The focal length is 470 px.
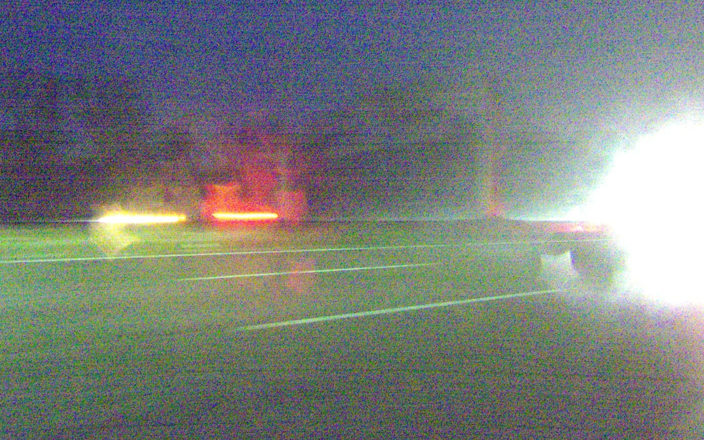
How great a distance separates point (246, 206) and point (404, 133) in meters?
13.3

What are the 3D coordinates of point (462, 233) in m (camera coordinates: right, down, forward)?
(4.55, 0.53, 19.58)

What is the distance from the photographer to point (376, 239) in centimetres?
1688

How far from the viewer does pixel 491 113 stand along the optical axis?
74.3 feet

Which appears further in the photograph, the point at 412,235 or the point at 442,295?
the point at 412,235

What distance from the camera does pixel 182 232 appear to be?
44.0 feet

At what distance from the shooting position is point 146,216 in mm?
15433

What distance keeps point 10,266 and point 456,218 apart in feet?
50.1

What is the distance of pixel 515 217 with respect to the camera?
2162 centimetres

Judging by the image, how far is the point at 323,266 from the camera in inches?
411

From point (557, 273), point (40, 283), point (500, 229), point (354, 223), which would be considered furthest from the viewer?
point (500, 229)

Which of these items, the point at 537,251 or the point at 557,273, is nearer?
the point at 557,273

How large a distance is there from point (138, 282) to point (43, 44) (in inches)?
291

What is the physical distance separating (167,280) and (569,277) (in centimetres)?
799

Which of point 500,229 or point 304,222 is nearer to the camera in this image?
point 304,222

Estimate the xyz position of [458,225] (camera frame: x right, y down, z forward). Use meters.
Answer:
(4.40, 0.21, 19.49)

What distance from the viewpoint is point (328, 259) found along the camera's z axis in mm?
11940

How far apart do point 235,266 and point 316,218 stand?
6022mm

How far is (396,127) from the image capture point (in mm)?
29710

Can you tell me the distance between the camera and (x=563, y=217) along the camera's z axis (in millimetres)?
23864

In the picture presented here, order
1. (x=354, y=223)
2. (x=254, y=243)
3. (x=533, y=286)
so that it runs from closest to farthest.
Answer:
(x=533, y=286) → (x=254, y=243) → (x=354, y=223)

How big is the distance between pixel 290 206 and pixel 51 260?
11268 millimetres

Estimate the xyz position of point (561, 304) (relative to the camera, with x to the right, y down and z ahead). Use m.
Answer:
(3.16, 1.23, 7.28)
